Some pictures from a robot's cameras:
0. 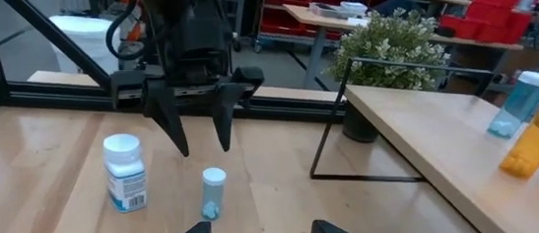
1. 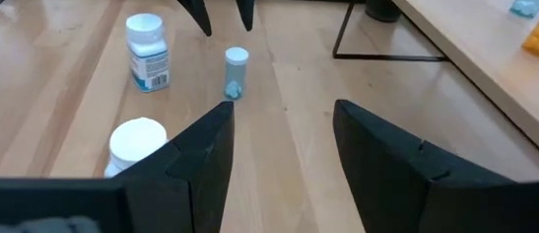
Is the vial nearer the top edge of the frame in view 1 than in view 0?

Yes

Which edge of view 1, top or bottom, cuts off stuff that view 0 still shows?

Top

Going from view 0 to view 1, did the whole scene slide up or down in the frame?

Up

